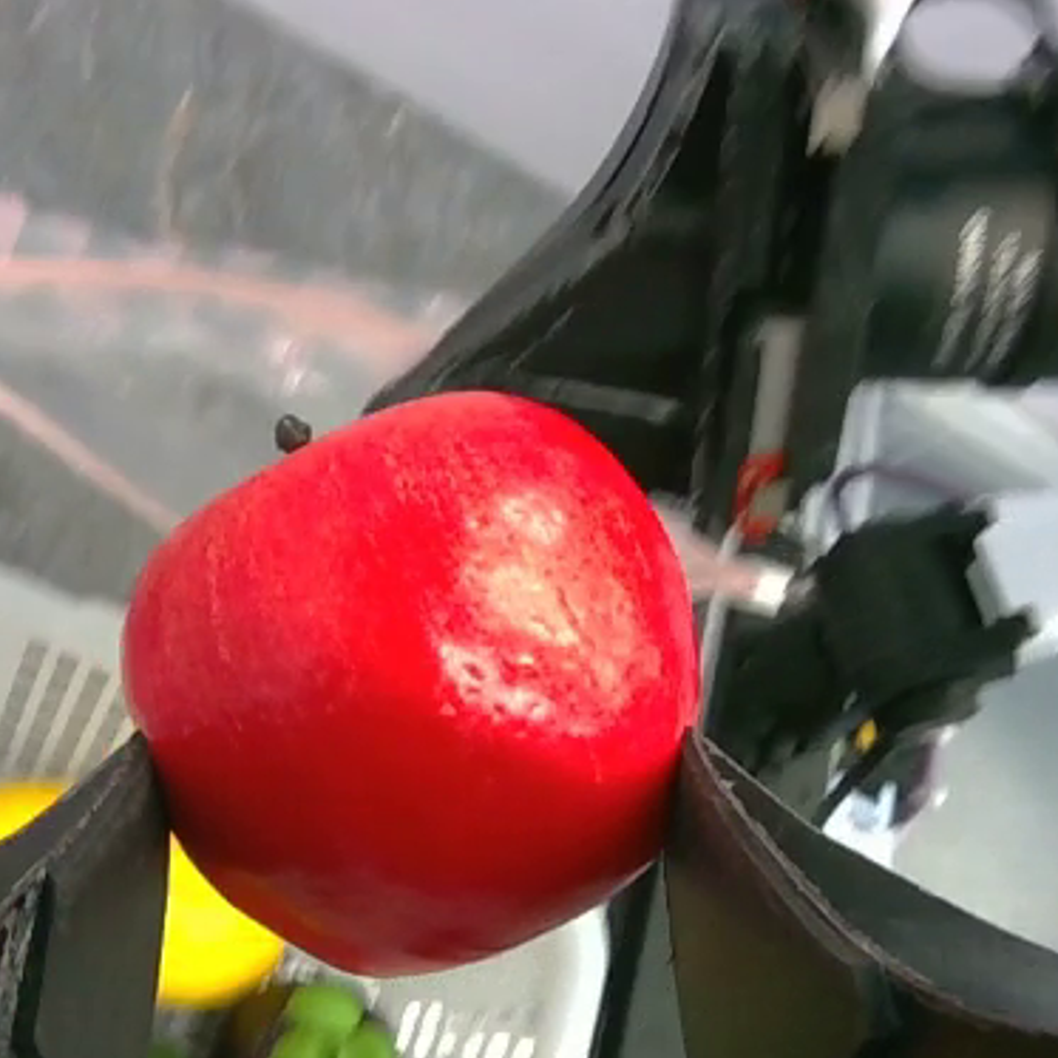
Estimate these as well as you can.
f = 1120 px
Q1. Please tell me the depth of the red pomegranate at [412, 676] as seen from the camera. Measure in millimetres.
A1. roughly 115 mm

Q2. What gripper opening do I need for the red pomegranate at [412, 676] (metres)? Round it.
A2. roughly 0.07 m

